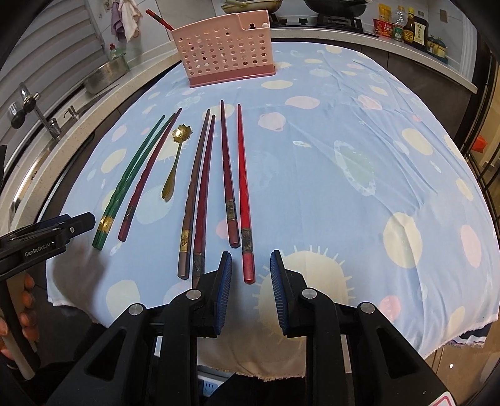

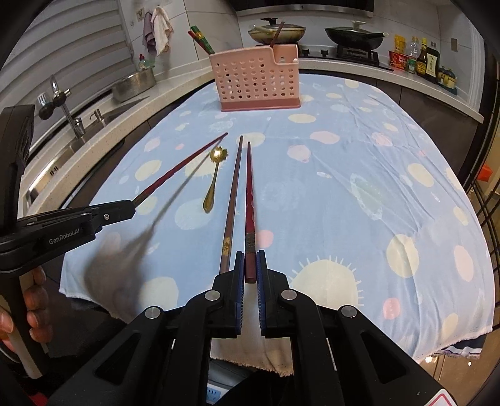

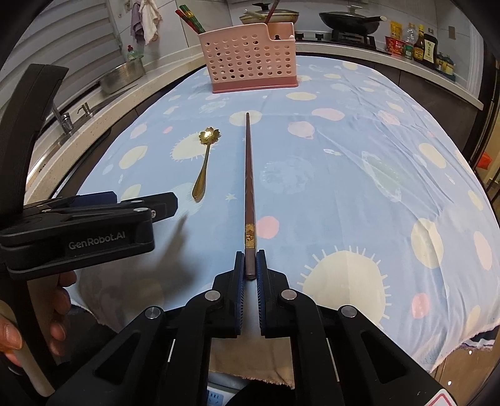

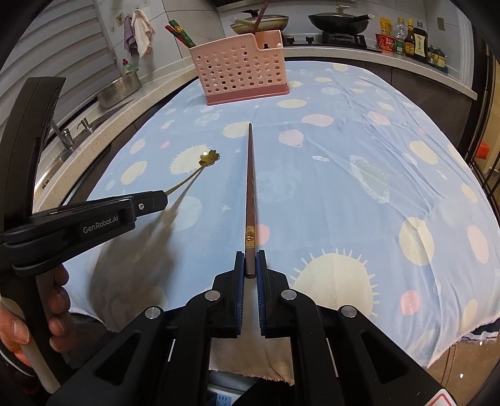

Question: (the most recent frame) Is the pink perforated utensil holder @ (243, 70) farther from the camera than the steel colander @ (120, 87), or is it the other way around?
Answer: The steel colander lies farther out.

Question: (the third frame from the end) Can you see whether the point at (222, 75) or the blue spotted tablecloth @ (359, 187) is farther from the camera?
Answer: The point at (222, 75), by depth.

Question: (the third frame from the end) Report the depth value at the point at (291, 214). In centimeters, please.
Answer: 19.7 centimeters, roughly.

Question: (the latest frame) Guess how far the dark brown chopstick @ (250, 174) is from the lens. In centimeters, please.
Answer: Depth: 19.3 centimeters.

